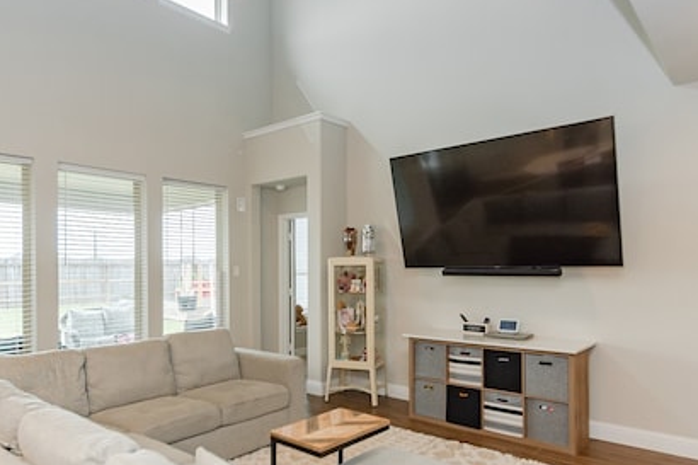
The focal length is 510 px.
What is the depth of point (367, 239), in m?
5.191
